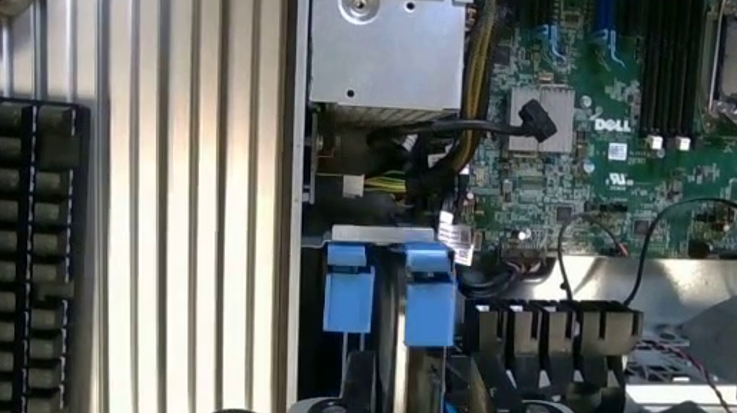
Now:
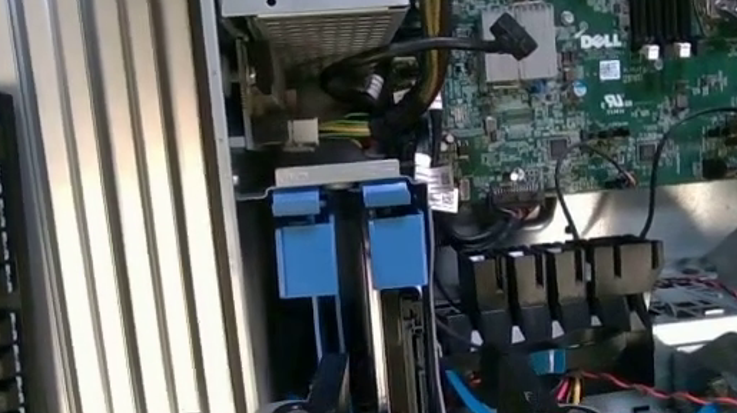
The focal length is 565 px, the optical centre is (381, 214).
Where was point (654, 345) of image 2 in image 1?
[625, 401]
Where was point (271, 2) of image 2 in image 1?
[350, 93]
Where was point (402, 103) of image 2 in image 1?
[436, 168]
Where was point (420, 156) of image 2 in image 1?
[444, 214]
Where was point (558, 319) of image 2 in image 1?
[546, 369]
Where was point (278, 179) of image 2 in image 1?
[334, 233]
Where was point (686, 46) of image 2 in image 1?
[686, 141]
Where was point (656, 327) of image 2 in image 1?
[628, 387]
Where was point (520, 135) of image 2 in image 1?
[531, 198]
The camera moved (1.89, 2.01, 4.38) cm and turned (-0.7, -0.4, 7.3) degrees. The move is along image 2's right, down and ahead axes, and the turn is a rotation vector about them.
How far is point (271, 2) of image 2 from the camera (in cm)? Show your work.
Same point in image 1: (350, 93)
Lens distortion: small
With the camera's turn undone = (350, 93) rotated by (0.7, 0.4, -7.3) degrees = (338, 91)
Parallax in y = 91 - 2 = 89 px
Pixels from centre = 91 - 214 = -123 px
Depth = (focal length * move down - pixels from centre * move ahead) / parallax = (565 * 2.01 - (-123) * 4.38) / 89 = (1135.65 - (-538.74)) / 89 = 1674.39 / 89 = 18.8 cm
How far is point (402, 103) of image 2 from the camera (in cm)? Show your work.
Same point in image 1: (436, 168)
Lens distortion: small
With the camera's turn undone = (436, 168) rotated by (0.7, 0.4, -7.3) degrees = (433, 154)
Parallax in y = 154 - 103 = 51 px
Pixels from centre = 154 - 214 = -60 px
Depth = (focal length * move down - pixels from centre * move ahead) / parallax = (565 * 2.01 - (-60) * 4.38) / 51 = (1135.65 - (-262.8)) / 51 = 1398.45 / 51 = 27.4 cm
